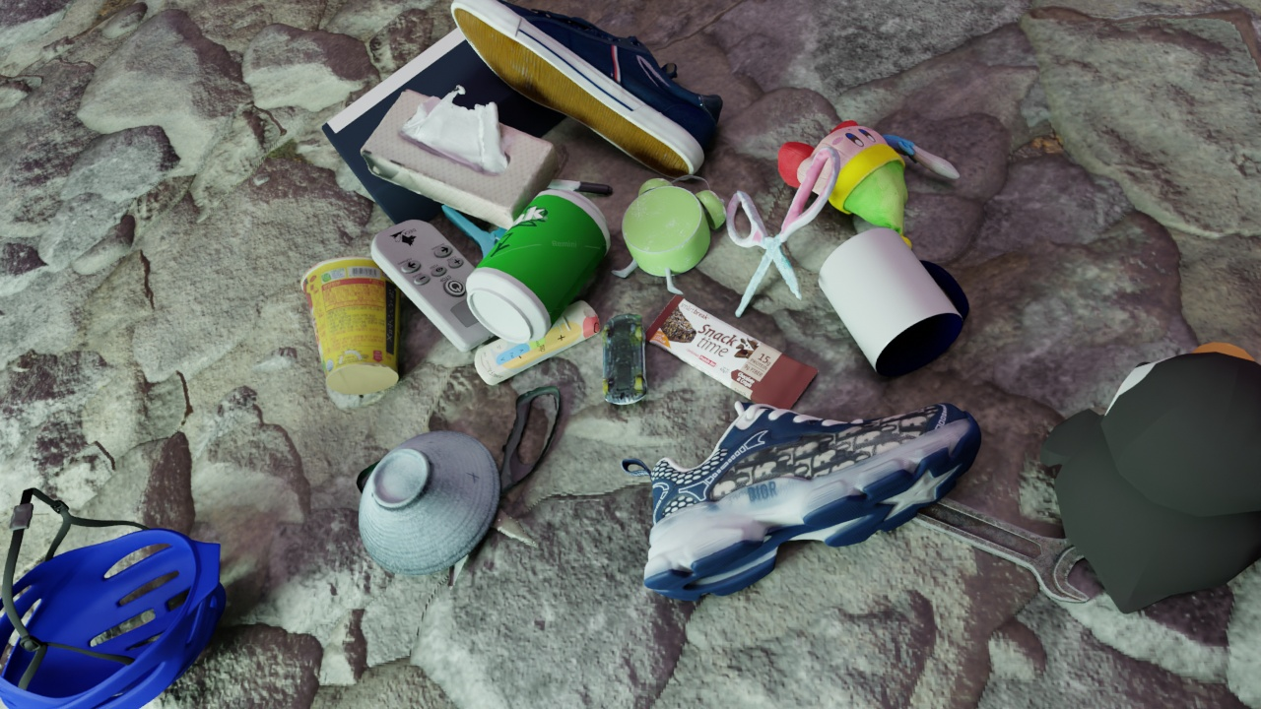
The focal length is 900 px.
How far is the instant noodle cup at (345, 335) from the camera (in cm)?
89.0
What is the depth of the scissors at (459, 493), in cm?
82.1
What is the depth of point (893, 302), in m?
0.715
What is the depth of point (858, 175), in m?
0.776
